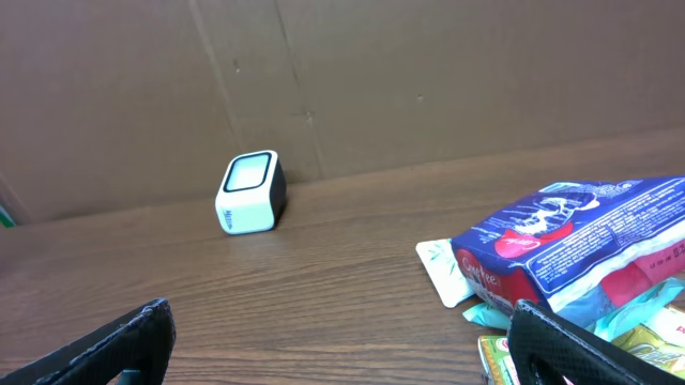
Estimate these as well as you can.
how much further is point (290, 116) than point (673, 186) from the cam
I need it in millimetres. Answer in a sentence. Subtracting the depth of point (673, 186) from that of point (290, 116) gives 422 mm.
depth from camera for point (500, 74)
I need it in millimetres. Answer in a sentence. From the viewpoint of this photo, point (500, 74) is 537 mm away.
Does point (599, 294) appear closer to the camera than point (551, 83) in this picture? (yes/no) yes
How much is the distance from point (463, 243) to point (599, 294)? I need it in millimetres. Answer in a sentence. From point (463, 243) to point (599, 294) it is 98 mm.
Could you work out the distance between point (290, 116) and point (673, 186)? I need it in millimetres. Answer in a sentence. The direct distance between point (290, 116) and point (673, 186) works out to 525 mm.
